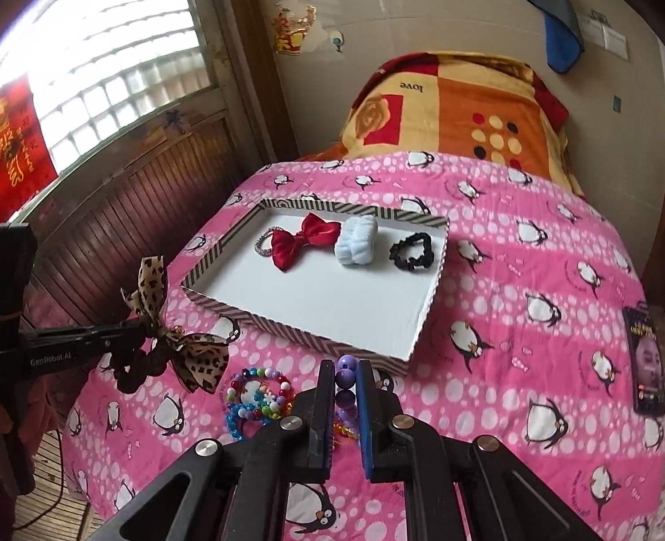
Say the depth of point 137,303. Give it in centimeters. ~21.2 cm
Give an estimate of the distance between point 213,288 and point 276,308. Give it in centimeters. ~12.6 cm
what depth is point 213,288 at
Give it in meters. ~0.391 m
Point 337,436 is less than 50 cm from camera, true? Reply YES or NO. YES
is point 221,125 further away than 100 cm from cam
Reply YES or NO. NO
